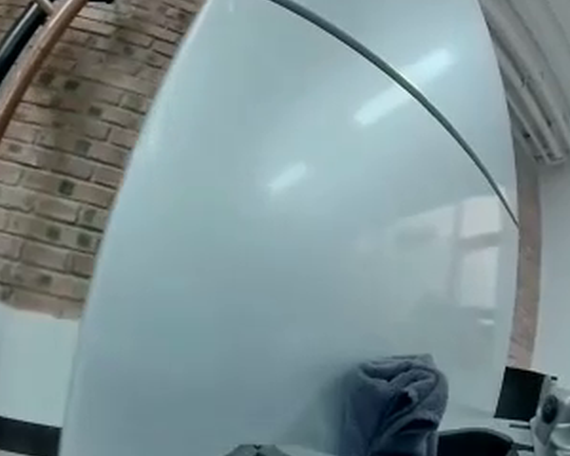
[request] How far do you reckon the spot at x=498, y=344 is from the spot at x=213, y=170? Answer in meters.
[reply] Estimated: 0.426 meters.
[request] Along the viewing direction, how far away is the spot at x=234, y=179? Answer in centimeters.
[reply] Around 16.0 centimeters.
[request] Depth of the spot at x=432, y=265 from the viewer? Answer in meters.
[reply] Close to 0.246 meters.
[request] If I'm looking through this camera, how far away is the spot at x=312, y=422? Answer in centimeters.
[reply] Roughly 15.7 centimeters from the viewpoint.
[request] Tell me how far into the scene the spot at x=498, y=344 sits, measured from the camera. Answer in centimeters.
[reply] Maybe 33.7 centimeters.
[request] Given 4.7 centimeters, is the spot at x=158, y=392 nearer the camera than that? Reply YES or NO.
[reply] NO.
